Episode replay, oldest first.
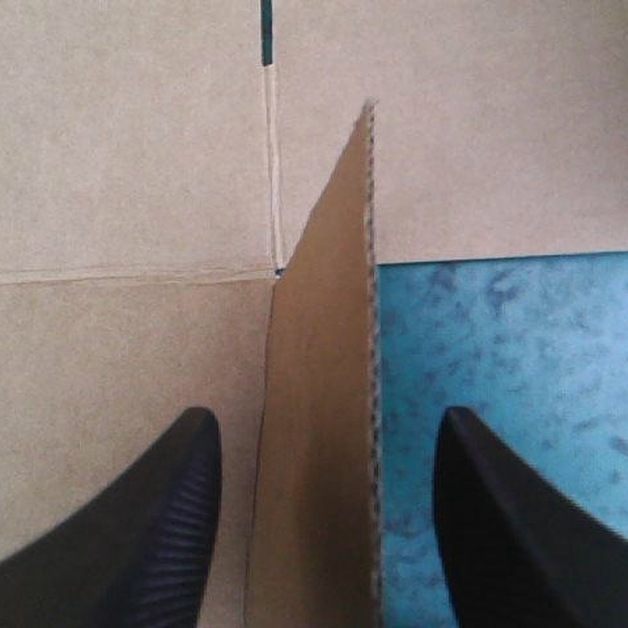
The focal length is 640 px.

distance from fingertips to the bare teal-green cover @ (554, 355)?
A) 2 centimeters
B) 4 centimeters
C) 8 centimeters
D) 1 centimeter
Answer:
C) 8 centimeters
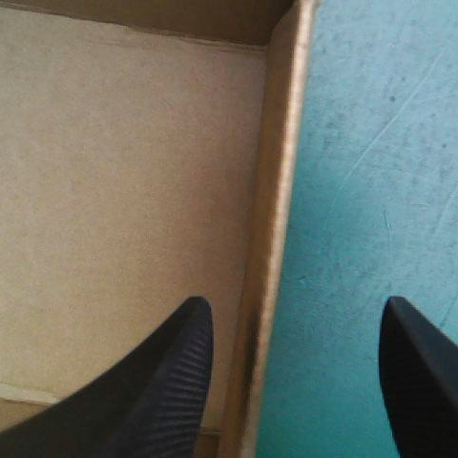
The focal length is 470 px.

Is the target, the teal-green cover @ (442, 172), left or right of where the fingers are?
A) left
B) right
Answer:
B) right
